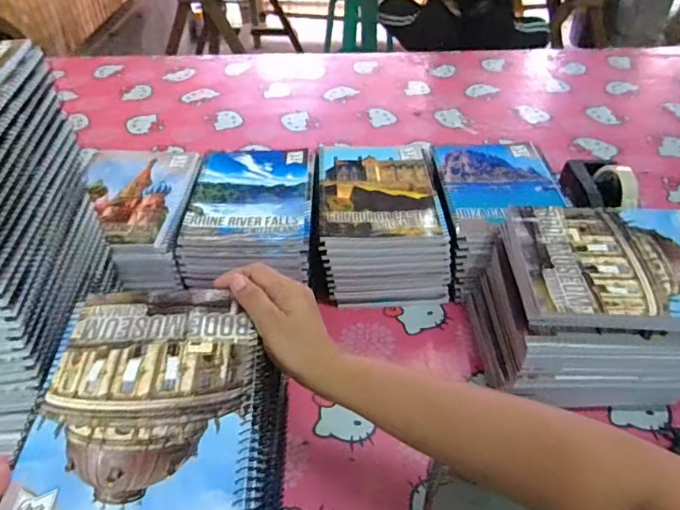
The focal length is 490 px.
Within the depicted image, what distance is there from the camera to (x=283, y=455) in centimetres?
50.9

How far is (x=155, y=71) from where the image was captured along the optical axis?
118.9cm

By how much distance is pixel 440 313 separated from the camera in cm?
64.4

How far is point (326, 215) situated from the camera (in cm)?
60.1

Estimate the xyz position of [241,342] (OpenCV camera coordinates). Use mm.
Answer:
(-77, 68, 386)

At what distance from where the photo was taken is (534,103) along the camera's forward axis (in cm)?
105.1

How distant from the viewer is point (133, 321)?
1.304 ft

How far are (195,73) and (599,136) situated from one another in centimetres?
90.9

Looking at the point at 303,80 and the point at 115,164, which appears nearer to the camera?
the point at 115,164

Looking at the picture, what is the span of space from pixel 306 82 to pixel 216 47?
4.405 ft

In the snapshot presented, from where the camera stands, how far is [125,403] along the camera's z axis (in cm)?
34.8

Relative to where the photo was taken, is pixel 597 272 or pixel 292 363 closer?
pixel 292 363

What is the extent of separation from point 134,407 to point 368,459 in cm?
26.1

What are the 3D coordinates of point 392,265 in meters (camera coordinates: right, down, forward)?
(0.064, 0.012, 0.610)

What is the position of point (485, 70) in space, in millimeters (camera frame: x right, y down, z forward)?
(355, -452, 1199)

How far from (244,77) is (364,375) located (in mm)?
961

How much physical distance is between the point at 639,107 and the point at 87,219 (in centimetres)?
108.6

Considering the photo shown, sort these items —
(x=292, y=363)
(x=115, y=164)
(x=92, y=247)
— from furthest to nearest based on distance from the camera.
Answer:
(x=115, y=164) → (x=92, y=247) → (x=292, y=363)

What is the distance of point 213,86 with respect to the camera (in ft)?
3.699

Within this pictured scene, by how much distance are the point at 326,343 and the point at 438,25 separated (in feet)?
5.754

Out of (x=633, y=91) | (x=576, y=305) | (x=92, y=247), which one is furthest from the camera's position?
(x=633, y=91)

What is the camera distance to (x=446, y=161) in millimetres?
686

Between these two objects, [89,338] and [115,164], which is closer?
[89,338]
